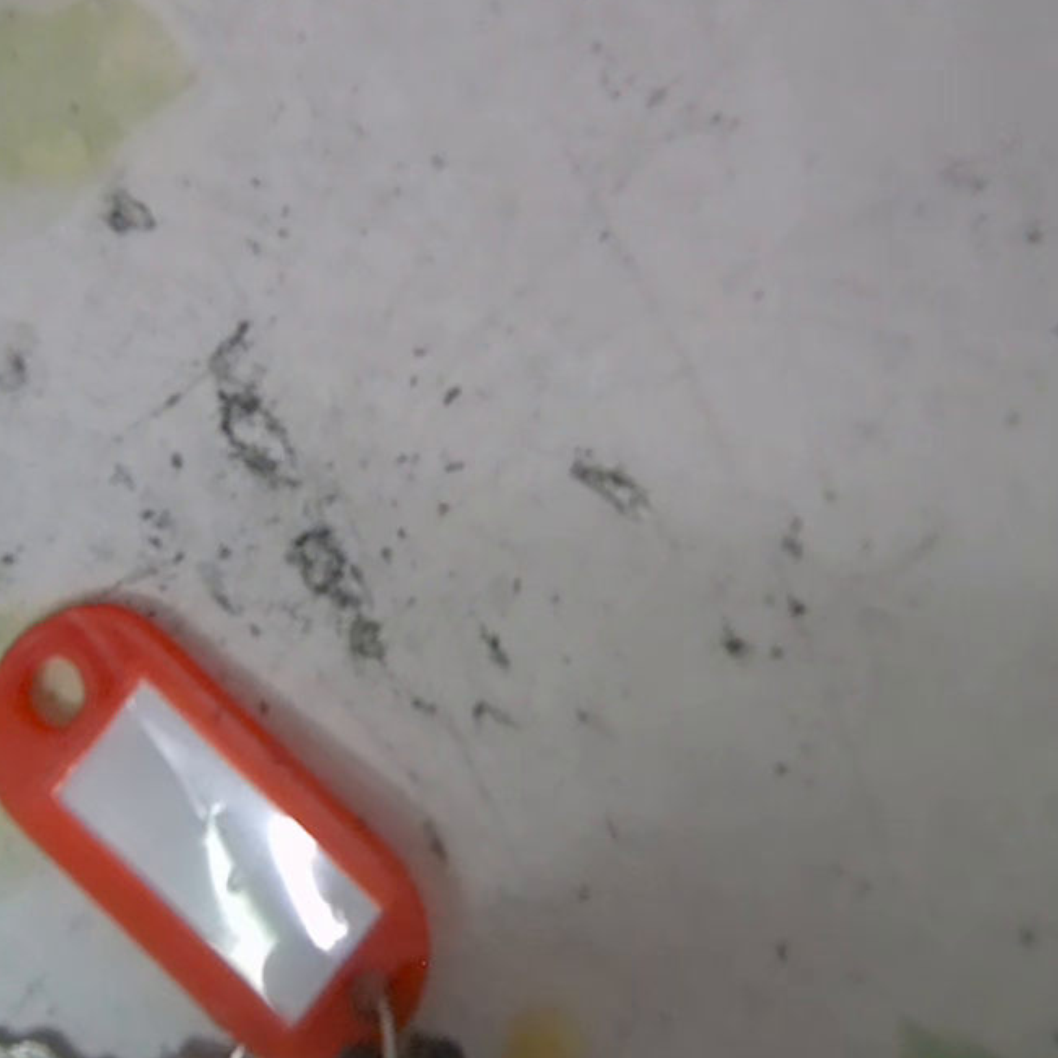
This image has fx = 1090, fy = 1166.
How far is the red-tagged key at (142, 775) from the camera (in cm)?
9.8
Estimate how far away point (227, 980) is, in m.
0.102
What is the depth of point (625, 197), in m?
0.097
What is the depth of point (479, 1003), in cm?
10.0
